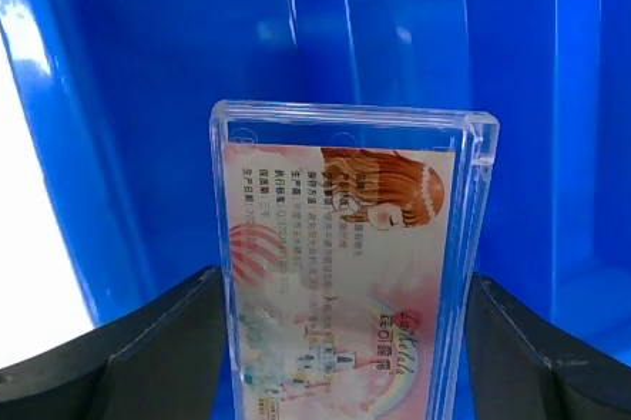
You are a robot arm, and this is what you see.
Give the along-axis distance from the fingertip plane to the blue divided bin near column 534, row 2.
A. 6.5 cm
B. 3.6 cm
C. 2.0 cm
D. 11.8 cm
D
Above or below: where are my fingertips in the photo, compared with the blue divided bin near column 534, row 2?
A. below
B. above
A
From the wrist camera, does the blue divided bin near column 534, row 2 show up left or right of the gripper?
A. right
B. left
A
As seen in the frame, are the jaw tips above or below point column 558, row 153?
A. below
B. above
A
